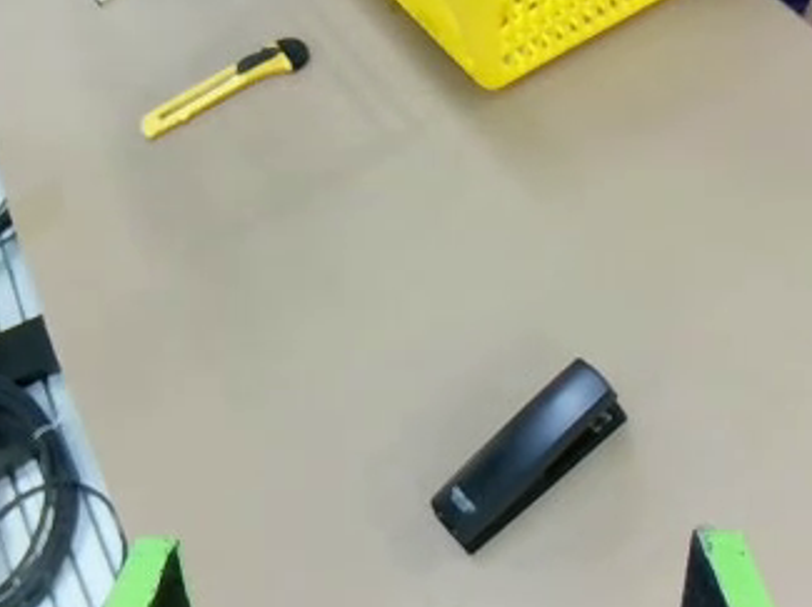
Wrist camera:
viewer distance to the black stapler seen at (530, 453): 458 mm
the black stapler seen at (530, 453) len: 113 mm
